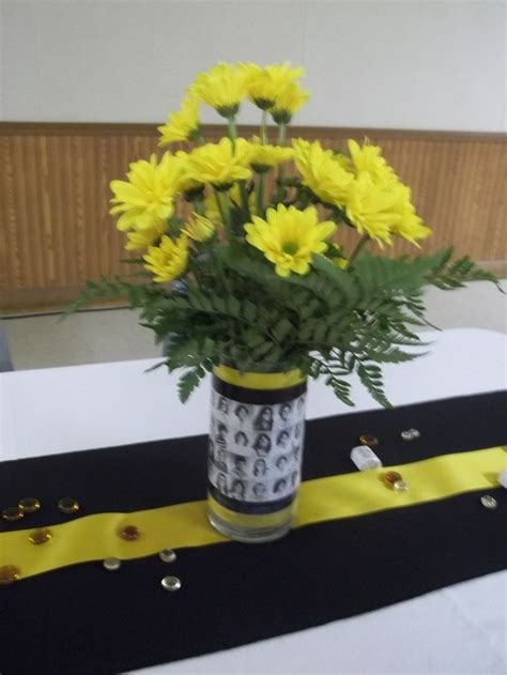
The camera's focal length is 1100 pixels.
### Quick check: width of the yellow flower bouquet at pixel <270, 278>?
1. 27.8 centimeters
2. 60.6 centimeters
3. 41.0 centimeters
3.

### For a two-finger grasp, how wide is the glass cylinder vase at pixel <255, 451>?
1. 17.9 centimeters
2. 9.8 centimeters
2.

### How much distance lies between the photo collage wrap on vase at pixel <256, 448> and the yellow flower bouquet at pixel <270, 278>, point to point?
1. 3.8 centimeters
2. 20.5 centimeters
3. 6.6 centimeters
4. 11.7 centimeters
2.

